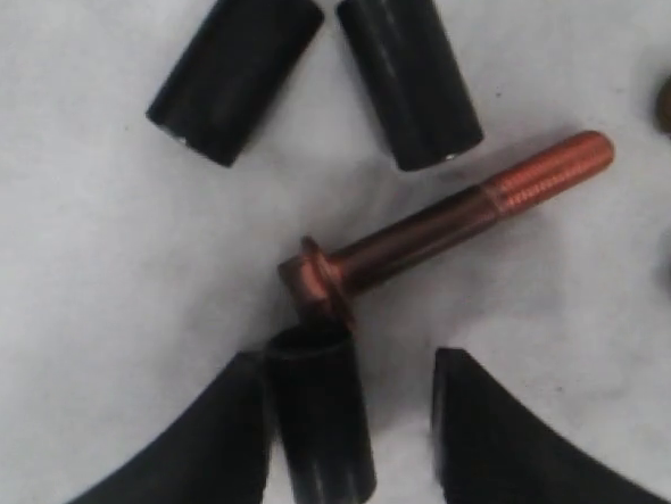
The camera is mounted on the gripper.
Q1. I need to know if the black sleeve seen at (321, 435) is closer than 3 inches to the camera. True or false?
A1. false

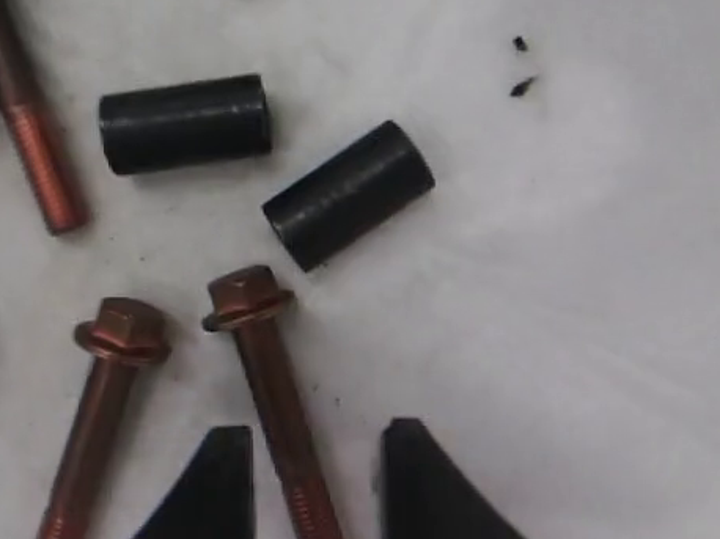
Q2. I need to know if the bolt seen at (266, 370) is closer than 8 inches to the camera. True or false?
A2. true

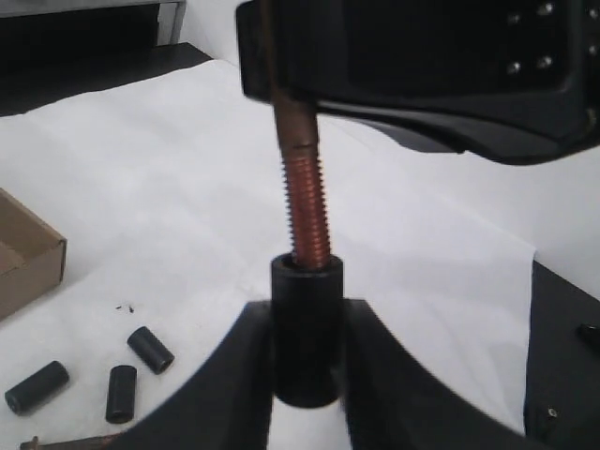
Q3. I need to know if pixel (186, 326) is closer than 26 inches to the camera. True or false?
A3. true

